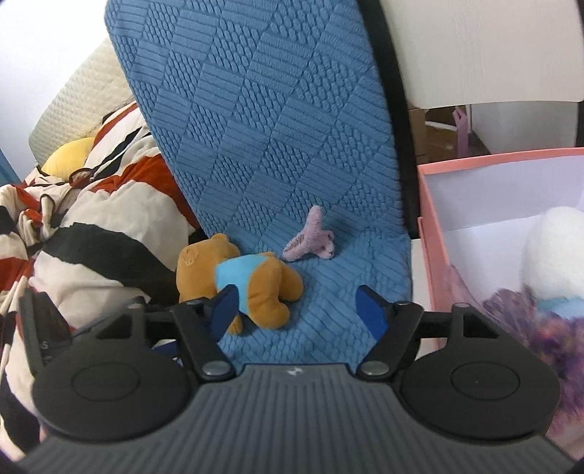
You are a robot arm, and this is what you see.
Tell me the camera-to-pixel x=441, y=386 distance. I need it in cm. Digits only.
4.9
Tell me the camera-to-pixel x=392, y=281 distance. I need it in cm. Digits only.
32.3
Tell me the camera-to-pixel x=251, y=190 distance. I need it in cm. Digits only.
38.5
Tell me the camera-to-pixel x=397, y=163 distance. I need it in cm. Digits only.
29.5
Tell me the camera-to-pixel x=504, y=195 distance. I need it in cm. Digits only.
27.6
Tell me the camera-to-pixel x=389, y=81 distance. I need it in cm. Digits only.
23.7
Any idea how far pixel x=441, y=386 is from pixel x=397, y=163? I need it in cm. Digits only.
28.6
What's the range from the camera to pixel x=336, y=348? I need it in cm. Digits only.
29.2
